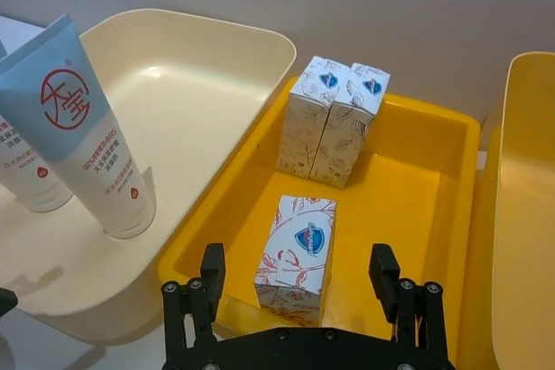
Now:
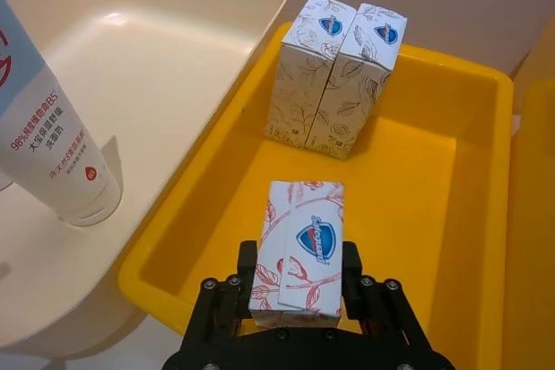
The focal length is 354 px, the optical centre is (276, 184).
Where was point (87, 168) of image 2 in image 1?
[132, 189]
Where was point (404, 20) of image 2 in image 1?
[388, 76]
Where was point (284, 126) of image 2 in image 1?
[292, 160]
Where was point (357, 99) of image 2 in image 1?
[350, 138]
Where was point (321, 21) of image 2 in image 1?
[321, 76]
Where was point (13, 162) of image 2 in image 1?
[81, 180]
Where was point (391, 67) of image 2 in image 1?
[375, 112]
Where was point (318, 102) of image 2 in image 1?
[319, 139]
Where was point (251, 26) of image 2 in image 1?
[265, 79]
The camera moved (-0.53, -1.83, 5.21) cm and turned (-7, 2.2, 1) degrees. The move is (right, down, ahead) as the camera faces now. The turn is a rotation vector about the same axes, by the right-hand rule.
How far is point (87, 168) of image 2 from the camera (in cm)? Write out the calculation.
In image 1: (132, 189)
Lens distortion: small
With the camera's turn undone = (132, 189) rotated by (7, -2.2, -1) degrees = (115, 148)
Shift in x = 115 - 87 = 28 px
Pixels from centre = 115 - 276 = -161 px
Depth = (focal length * move right - pixels from centre * move ahead) / shift = (354 * (-0.53) - (-161) * 5.21) / 28 = (-187.62 - (-838.81)) / 28 = 651.19 / 28 = 23.3 cm
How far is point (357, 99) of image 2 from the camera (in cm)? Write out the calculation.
In image 1: (350, 138)
Lens distortion: small
With the camera's turn undone = (350, 138) rotated by (7, -2.2, -1) degrees = (336, 92)
Shift in x = 336 - 357 = -21 px
Pixels from centre = 336 - 276 = 60 px
Depth = (focal length * move right - pixels from centre * move ahead) / shift = (354 * (-0.53) - 60 * 5.21) / (-21) = (-187.62 - 312.6) / (-21) = -500.22 / (-21) = 23.8 cm
